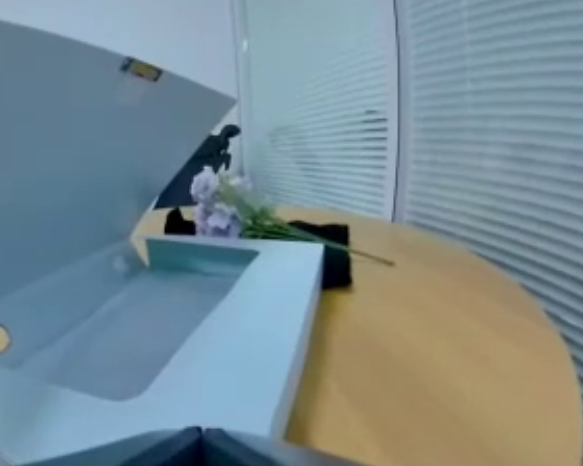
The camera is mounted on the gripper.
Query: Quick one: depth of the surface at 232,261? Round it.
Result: 35 centimeters
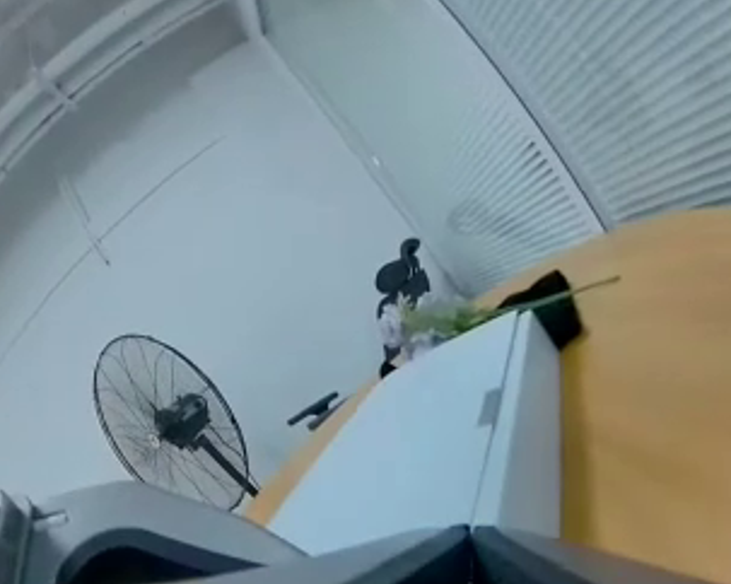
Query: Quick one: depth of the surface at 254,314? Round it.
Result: 187 centimeters
